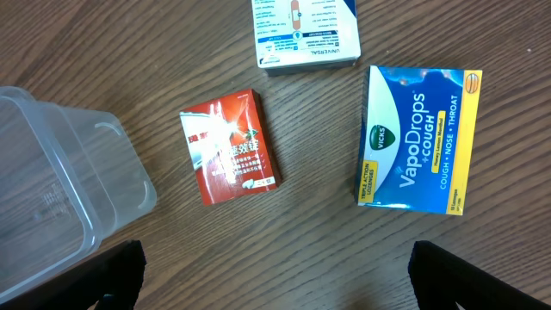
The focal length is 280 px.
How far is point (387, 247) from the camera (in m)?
0.25
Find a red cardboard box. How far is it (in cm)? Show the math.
Position in the image: (226, 134)
Edges: (217, 99), (241, 195)
Size in the image = sqrt((241 - 217)**2 + (195 - 99)**2) = 99 px
True size ~ 8.4 cm
Distance = focal length * true size / size in the image = 280 * 8.4 / 99 = 23.8 cm
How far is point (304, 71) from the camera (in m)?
0.25
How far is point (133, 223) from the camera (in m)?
0.30
